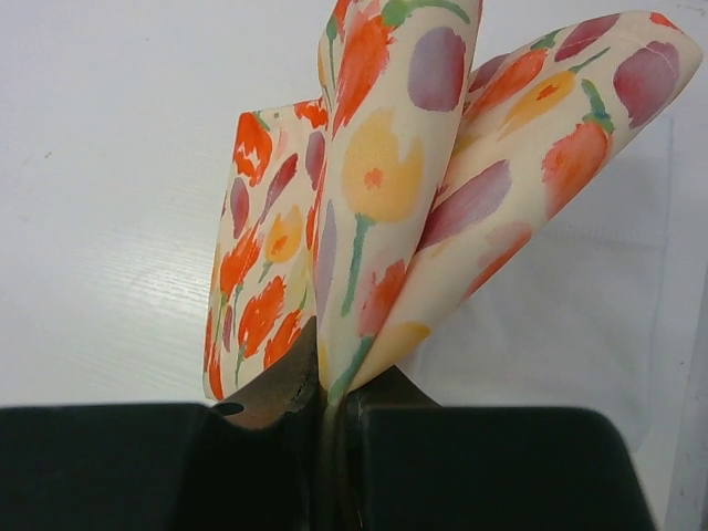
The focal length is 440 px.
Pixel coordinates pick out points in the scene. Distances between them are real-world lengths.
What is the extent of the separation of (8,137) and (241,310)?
0.277m

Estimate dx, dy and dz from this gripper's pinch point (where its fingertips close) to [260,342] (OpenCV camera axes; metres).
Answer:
(-0.035, 0.011, 0.033)

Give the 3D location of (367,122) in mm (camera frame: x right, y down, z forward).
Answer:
(2, -31, 91)

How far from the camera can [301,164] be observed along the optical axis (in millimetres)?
199

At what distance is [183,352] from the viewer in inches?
11.26

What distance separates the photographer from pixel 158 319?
11.48 inches

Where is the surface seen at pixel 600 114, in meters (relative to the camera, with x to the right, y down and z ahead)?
(0.053, -0.034, 0.095)

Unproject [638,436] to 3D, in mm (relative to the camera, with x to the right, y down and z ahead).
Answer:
(159, 94, 243)

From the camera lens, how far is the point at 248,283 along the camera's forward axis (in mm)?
203

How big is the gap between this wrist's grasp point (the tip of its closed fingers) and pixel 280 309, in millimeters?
39

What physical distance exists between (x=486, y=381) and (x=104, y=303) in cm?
25.6

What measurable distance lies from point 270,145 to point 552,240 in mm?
172

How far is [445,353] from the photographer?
0.258 meters

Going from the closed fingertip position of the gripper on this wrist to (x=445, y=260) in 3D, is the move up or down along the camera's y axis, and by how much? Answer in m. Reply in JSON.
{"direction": "up", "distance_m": 0.021}

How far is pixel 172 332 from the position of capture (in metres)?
0.289

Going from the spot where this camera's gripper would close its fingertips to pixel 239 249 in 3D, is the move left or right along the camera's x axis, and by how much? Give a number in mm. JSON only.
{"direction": "left", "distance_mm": 53}

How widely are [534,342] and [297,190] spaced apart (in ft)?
0.531

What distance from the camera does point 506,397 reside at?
0.827ft

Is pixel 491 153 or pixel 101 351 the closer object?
pixel 491 153

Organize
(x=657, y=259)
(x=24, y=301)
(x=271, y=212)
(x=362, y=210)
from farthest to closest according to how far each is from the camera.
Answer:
(x=24, y=301) → (x=657, y=259) → (x=271, y=212) → (x=362, y=210)

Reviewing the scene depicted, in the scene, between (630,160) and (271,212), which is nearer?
(271,212)

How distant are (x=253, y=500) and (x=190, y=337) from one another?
259mm

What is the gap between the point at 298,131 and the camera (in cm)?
20.6

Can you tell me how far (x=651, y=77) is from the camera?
9.6 cm

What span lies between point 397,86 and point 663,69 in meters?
0.061

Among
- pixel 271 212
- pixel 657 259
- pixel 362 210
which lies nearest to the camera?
pixel 362 210

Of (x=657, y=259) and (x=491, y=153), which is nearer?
(x=491, y=153)
